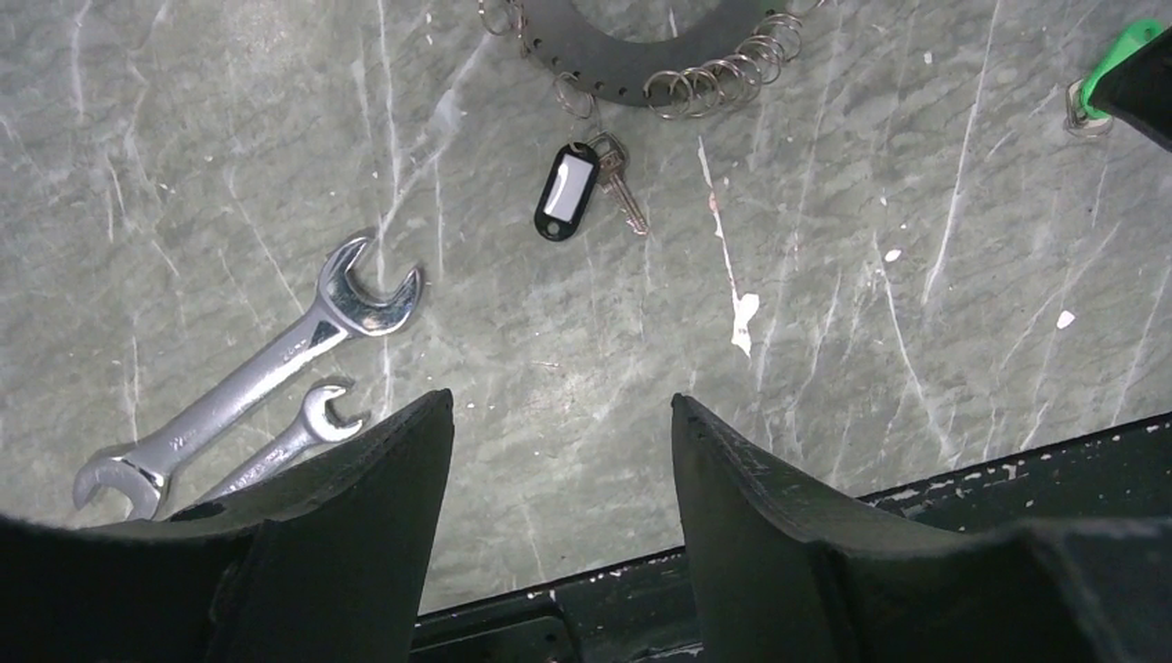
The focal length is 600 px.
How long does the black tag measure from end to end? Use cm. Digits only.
5
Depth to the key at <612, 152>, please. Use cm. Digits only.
29
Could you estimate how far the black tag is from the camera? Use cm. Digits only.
29
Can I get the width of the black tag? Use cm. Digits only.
2
